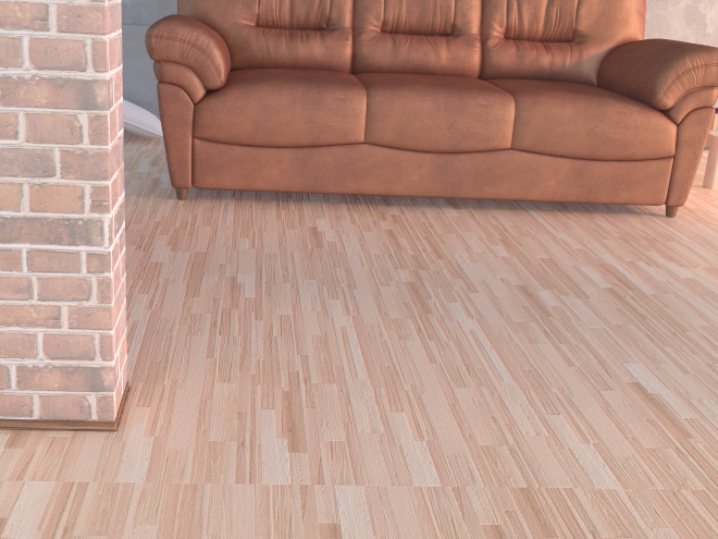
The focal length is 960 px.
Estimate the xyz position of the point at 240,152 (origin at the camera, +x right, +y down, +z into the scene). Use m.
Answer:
(-0.44, -0.43, 3.60)

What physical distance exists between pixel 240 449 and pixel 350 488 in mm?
238

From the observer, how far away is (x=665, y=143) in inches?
147

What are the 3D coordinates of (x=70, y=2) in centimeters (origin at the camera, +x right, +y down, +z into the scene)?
(-47, -44, 159)

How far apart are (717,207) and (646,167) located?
0.53m

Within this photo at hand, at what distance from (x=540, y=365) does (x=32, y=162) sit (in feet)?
4.07

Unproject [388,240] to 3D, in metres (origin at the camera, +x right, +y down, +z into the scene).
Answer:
(0.10, -0.10, 3.28)

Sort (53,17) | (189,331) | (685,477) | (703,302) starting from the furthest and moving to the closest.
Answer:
(703,302)
(189,331)
(685,477)
(53,17)

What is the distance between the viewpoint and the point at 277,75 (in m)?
3.78

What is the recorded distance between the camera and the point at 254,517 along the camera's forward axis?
156 cm

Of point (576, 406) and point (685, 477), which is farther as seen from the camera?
point (576, 406)

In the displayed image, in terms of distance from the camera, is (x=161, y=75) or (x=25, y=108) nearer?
(x=25, y=108)

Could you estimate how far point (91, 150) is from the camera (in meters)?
1.66

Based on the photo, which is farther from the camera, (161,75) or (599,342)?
(161,75)

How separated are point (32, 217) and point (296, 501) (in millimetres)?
677

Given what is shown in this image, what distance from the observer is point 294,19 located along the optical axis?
4176 mm

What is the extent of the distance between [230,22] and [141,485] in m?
2.86

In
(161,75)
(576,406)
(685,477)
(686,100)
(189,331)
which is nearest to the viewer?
(685,477)

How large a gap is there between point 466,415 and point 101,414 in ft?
2.40

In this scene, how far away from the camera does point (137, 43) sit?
4.95 meters

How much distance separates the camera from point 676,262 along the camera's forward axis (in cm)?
323

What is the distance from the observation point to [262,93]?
11.6ft

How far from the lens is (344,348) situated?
2301mm
